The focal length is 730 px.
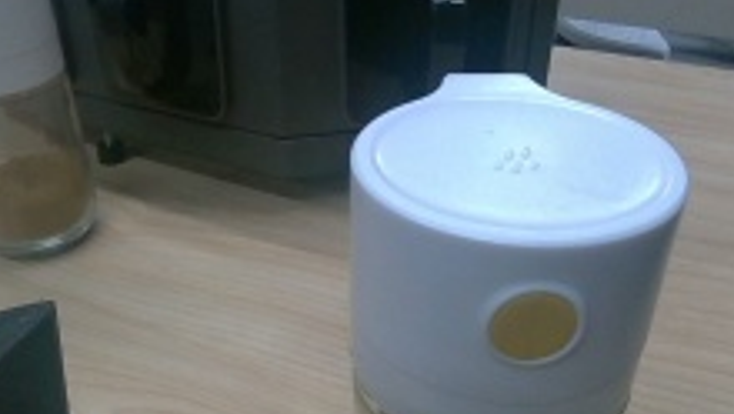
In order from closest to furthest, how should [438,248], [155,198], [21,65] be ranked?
[438,248] → [21,65] → [155,198]

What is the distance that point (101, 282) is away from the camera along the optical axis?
0.335m

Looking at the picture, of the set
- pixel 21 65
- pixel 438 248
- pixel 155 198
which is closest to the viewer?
pixel 438 248

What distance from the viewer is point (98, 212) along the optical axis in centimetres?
39.1

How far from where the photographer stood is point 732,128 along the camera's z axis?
487mm

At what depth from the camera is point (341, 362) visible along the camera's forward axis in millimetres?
288

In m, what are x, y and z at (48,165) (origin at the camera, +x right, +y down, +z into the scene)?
(-0.149, -0.019, 0.338)

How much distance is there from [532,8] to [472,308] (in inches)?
11.23

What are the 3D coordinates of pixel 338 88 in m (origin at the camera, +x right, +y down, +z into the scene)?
(-0.014, -0.057, 0.365)

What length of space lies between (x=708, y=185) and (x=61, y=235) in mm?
352

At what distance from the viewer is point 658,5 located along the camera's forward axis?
5.417 feet

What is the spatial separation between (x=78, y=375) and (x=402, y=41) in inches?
8.37

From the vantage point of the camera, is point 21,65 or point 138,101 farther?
point 138,101

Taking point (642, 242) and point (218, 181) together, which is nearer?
point (642, 242)

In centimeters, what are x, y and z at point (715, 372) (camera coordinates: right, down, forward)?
(13.7, 6.5, 28.4)

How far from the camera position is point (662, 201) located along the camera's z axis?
126 mm

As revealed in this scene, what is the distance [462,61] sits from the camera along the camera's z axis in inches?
13.91

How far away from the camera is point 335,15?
1.138 feet

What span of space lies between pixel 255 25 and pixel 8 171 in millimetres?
132

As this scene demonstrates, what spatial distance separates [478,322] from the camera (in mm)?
124

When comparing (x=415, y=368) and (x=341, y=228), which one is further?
(x=341, y=228)

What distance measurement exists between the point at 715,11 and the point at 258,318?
1.574m
